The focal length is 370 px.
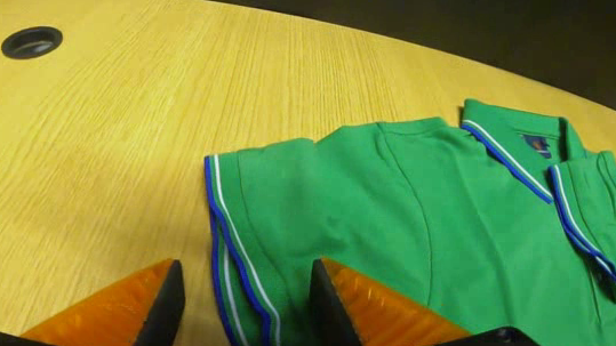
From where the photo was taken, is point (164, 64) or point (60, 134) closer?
point (60, 134)

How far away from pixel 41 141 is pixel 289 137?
151 mm

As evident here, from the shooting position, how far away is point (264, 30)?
0.306 meters

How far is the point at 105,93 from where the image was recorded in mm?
203

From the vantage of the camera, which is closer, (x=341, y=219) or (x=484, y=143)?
(x=341, y=219)

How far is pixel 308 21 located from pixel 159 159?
24.6 cm

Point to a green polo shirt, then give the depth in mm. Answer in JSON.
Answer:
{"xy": [430, 217], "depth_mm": 203}

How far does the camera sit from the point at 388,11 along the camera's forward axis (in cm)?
34.7

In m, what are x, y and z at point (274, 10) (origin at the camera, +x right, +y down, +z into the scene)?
(-0.031, -0.192, 0.346)

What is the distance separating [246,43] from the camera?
0.919 feet

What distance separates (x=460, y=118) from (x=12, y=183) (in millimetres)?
325

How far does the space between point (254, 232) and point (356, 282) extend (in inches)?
2.26

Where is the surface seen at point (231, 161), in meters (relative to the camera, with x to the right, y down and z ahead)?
(-0.040, -0.006, 0.191)

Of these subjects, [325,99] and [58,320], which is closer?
[58,320]

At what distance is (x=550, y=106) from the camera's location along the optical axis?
1.197ft

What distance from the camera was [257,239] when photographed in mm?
168

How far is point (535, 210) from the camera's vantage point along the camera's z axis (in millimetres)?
233

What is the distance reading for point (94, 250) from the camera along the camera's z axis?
144 mm
